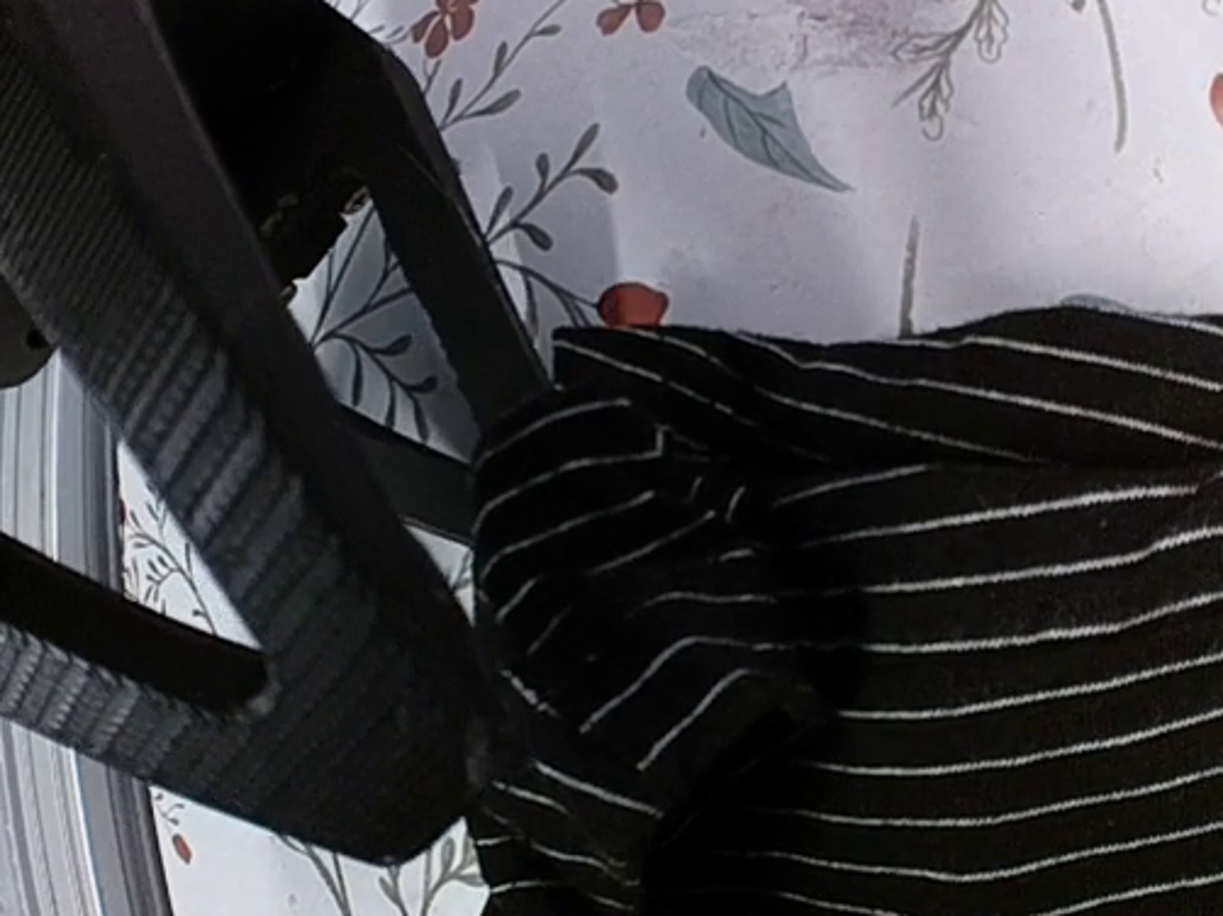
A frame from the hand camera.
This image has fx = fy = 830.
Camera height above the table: 95 millimetres
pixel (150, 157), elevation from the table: 79 millimetres
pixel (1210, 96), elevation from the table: 0 millimetres
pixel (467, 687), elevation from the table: 59 millimetres
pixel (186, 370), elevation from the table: 75 millimetres
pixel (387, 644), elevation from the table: 63 millimetres
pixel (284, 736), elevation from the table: 64 millimetres
